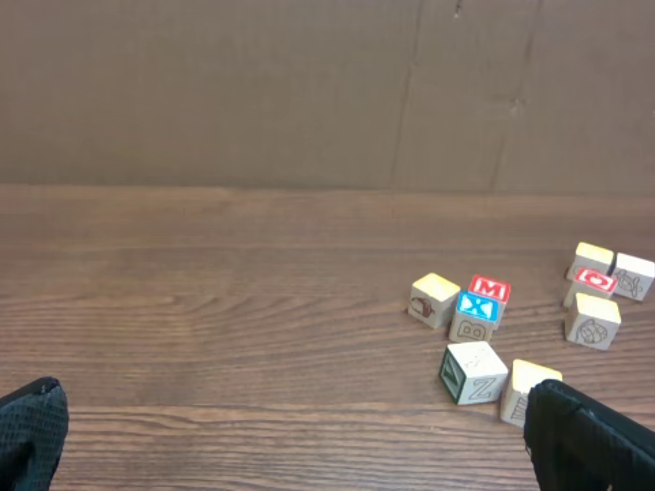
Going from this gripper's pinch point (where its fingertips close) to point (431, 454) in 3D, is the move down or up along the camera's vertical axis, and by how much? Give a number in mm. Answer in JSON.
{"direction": "down", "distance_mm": 95}

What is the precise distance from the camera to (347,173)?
2.006 feet

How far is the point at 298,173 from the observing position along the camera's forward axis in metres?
0.604

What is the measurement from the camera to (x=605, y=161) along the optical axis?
644 millimetres

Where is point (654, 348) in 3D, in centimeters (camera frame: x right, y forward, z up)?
(26.7, 38.2, -8.4)

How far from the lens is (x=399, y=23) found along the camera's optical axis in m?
0.520

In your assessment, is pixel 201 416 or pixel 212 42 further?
pixel 212 42

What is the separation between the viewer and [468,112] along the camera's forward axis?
23.01 inches

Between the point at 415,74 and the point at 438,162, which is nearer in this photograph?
the point at 415,74

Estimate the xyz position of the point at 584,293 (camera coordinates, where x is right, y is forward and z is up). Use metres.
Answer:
(0.214, 0.387, -0.041)

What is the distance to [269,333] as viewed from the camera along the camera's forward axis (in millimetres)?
359

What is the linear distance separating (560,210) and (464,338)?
0.344 m

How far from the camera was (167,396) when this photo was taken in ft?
0.967

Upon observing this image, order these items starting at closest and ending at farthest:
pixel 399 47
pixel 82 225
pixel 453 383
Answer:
pixel 453 383, pixel 82 225, pixel 399 47

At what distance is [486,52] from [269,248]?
0.355 metres

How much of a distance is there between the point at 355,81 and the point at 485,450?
42.9cm

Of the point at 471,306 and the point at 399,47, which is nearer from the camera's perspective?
the point at 471,306

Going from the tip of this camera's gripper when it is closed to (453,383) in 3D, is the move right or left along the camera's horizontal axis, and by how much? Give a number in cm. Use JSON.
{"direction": "right", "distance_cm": 9.6}

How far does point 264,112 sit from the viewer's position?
55.8 centimetres

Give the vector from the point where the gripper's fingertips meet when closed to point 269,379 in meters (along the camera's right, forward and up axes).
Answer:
(-0.033, 0.221, -0.063)

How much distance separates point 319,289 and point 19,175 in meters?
0.459

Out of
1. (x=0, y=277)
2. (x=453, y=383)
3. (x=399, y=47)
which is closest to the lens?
(x=453, y=383)

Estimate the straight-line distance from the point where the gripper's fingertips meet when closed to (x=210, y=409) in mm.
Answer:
219

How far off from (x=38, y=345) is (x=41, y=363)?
0.022 m

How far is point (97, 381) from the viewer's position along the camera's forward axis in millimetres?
299

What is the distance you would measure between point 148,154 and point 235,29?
7.73 inches

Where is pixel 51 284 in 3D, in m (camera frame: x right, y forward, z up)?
(-0.256, 0.390, -0.036)
